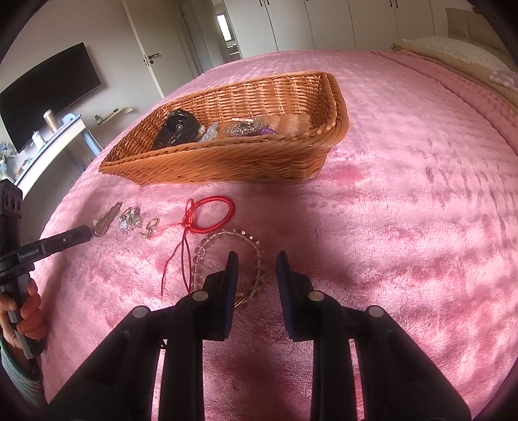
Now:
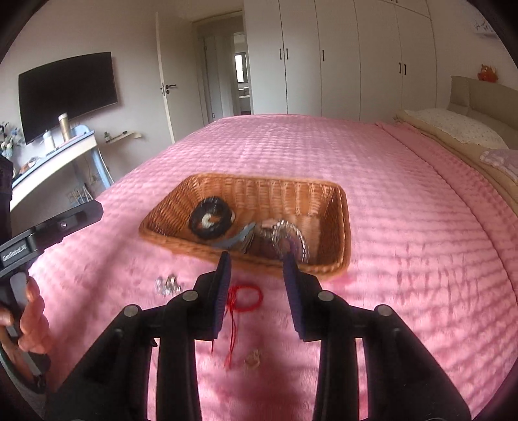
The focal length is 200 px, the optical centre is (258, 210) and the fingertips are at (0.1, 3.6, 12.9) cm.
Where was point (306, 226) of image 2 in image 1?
[294, 123]
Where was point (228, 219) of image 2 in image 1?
[195, 131]
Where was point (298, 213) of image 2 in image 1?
[283, 112]
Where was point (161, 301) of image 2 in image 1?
[122, 239]
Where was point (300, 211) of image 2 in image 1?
[285, 110]
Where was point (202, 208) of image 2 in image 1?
[166, 127]
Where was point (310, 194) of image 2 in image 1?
[292, 89]
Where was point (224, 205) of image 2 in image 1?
[191, 117]
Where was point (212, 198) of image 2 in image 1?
[175, 111]
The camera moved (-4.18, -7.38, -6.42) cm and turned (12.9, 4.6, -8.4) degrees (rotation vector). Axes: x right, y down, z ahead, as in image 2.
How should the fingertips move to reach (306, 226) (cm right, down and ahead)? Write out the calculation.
In image 1: (294, 123)
Lens distortion: too large to triangulate
Estimated depth: about 31.6 cm
Right of the camera: about 7.8 cm
Down from the camera: about 2.6 cm
Offset = (right, down, depth) - fingertips = (7.8, 2.6, 31.6) - (0.1, 3.6, 12.9) = (7.7, -1.0, 18.7) cm
Between the fingers? no
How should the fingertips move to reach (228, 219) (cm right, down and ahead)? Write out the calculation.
In image 1: (195, 131)
Lens distortion: too large to triangulate
Estimated depth: about 30.1 cm
Right of the camera = (x - centre x) * depth / focal length = (228 - 258) * 30.1 / 200 = -4.5 cm
Down from the camera = (y - centre y) * depth / focal length = (219 - 210) * 30.1 / 200 = 1.4 cm
Offset = (right, down, depth) - fingertips = (-4.5, 1.4, 30.1) - (0.1, 3.6, 12.9) = (-4.6, -2.2, 17.2) cm
Between the fingers? no
